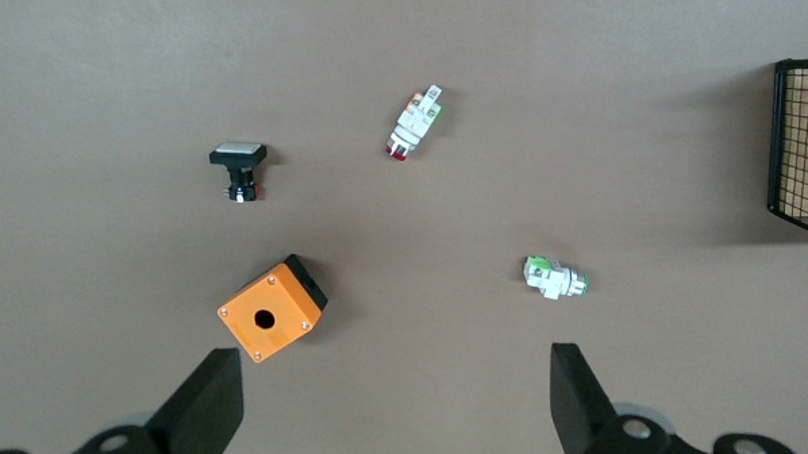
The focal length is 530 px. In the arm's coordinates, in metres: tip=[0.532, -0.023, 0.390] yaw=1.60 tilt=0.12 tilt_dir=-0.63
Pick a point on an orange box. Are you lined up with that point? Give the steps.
Orange box: at (276, 310)
Going straight down, the gripper lands at: (450, 149)
Offset right in the image ≈ -0.178 m
Offset up in the image ≈ -0.153 m
Image right, in the arm's axes = (cos(yaw), sin(yaw)) = (cos(1.60), sin(1.60)) = (-0.029, 1.000)
Image up, in the arm's axes = (-sin(yaw), cos(yaw)) = (-1.000, -0.029)
Move = offset right * image right + offset up * image up = -0.178 * (-0.029, 1.000) + (-0.153) * (-1.000, -0.029) = (0.158, -0.174) m
Target = tip + move = (0.532, -0.023) + (0.158, -0.174) = (0.690, -0.197) m
Distance to move = sqrt(0.158^2 + (-0.174)^2) = 0.235 m
Lined up (within 0.02 m)? 0.235 >= 0.02, so no
